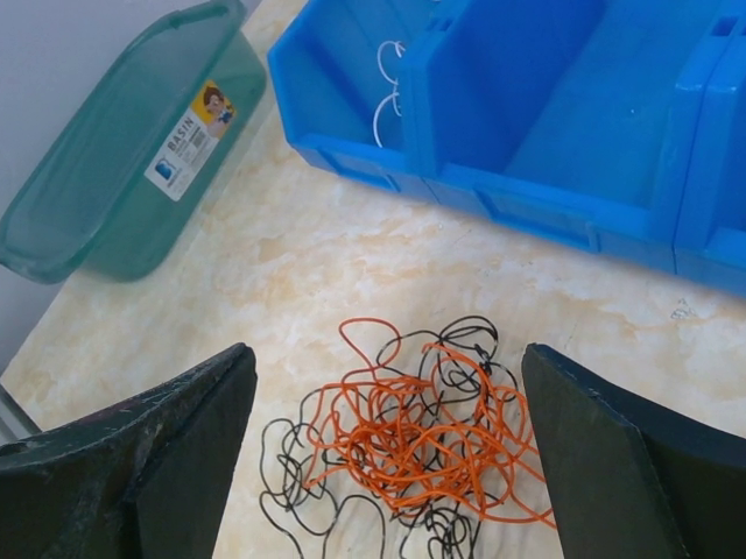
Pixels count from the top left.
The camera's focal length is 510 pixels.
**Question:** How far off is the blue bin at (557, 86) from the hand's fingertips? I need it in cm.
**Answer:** 29.5 cm

